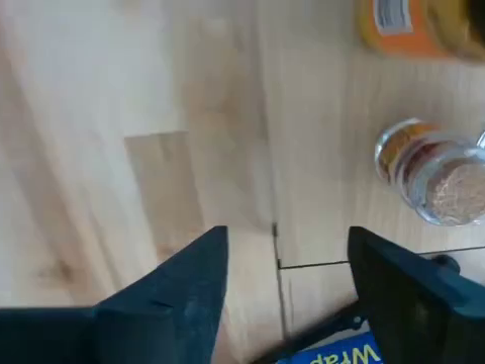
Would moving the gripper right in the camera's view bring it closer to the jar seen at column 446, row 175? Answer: Yes.
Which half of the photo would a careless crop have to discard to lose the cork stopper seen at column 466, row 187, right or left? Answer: Right.
